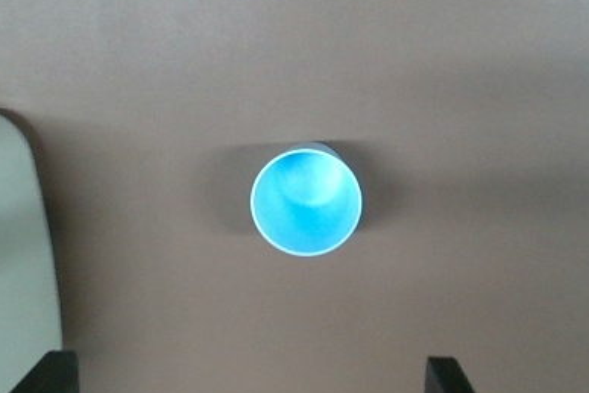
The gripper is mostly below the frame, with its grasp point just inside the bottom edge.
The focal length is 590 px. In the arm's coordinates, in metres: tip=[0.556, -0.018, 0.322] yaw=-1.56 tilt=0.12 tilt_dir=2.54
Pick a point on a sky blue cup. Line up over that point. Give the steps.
Sky blue cup: pixel (307, 198)
Spot straight below the gripper: (304, 168)
Gap right in the image ≈ 0.002 m
Gap up in the image ≈ -0.025 m
Image right, in the arm's axes = (cos(yaw), sin(yaw)) = (cos(-1.56), sin(-1.56)) = (0.011, -1.000)
Image up, in the arm's axes = (-sin(yaw), cos(yaw)) = (1.000, 0.011)
Move = gap right × image right + gap up × image up = 0.002 × (0.011, -1.000) + (-0.025) × (1.000, 0.011) = (-0.025, -0.002) m
Goal = tip + move = (0.556, -0.018) + (-0.025, -0.002) = (0.531, -0.020) m
Distance to move = √((-0.025)² + (-0.002)²) = 0.025 m
Lined up already (within 0.02 m)? 0.025 ≥ 0.02, so no
